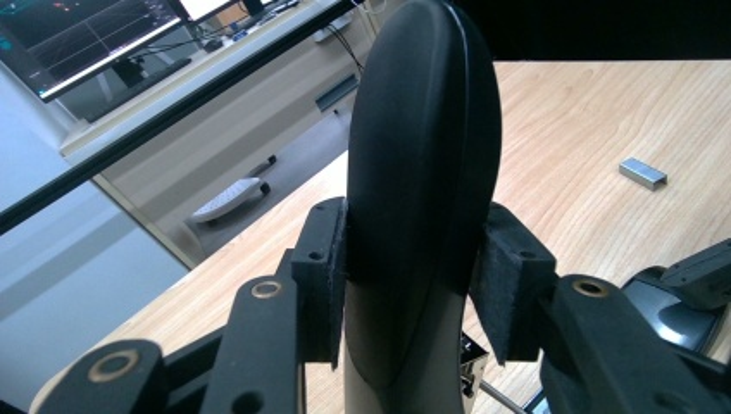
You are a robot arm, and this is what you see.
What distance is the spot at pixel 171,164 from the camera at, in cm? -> Its depth is about 135.0 centimeters.
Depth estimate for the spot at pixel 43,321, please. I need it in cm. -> The spot at pixel 43,321 sits about 123.8 centimeters away.
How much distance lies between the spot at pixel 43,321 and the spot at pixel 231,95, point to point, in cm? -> 99.4 centimeters or so.
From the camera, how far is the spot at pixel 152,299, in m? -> I'd say 1.409 meters.
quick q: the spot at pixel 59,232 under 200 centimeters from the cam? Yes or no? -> yes
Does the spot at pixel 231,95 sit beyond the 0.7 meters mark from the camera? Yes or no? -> yes
